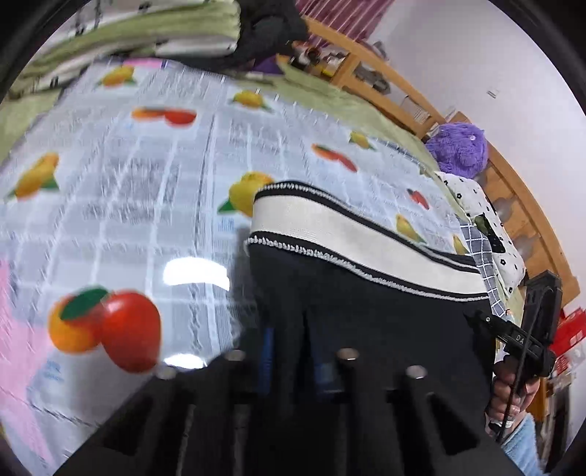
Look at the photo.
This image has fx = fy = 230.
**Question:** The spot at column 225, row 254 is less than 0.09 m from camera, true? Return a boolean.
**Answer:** false

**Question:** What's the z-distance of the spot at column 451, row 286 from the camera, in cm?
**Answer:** about 18.8 cm

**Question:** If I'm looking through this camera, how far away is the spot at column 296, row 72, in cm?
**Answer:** about 62.2 cm

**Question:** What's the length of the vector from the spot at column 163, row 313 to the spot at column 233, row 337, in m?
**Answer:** about 0.046 m

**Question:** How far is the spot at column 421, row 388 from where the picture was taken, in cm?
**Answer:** about 5.7 cm

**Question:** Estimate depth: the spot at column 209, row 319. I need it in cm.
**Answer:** about 13.1 cm

